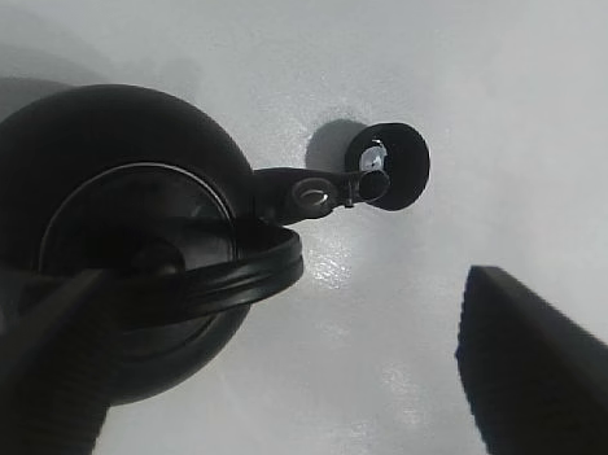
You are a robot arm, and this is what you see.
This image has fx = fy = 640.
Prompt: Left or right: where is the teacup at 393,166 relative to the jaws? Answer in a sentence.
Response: To grasp the teacup at 393,166, the jaws have to slide right.

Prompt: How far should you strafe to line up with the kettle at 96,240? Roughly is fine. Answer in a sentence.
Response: Centering the tool tip on the kettle at 96,240 calls for a sideways translation of 0.06 m to the left.

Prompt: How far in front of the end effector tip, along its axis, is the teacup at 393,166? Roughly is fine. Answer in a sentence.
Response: Ignoring sideways offset, the teacup at 393,166 is ahead of the fingertips along the approach axis by 0.23 m.

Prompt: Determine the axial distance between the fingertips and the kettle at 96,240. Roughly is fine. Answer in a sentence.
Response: Along the tool axis, the kettle at 96,240 sits beyond the tool tip by 0.09 m.

